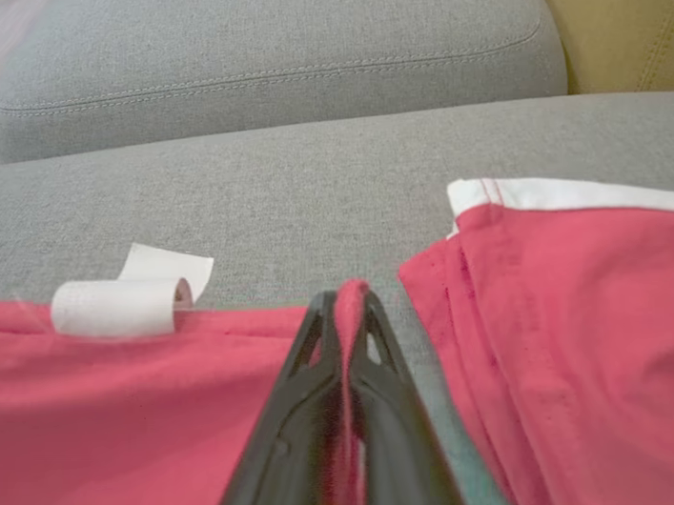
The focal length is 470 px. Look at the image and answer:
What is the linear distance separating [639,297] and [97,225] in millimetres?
233

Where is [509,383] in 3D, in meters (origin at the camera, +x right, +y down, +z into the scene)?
(0.046, 0.035, 0.125)

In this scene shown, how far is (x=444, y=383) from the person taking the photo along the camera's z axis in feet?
0.529

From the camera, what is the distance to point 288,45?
0.397 m

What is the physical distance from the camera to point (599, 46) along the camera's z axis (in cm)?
39.9

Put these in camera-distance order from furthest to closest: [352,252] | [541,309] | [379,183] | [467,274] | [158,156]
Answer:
1. [158,156]
2. [379,183]
3. [352,252]
4. [467,274]
5. [541,309]

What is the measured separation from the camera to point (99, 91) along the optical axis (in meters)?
0.408

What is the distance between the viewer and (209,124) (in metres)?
0.408

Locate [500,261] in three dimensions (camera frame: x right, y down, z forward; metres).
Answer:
(0.051, 0.003, 0.147)

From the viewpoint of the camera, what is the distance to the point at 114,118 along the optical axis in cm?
40.9

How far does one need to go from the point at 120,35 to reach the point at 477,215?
40.9 centimetres

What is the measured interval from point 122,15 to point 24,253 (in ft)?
1.036

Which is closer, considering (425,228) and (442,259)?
(442,259)

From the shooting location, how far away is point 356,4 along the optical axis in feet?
1.342

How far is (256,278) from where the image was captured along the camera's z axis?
20.0 cm

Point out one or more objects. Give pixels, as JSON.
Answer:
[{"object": "curled white label", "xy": [114, 305]}]

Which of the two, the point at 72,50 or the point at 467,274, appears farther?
the point at 72,50

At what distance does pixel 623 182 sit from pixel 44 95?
17.80 inches
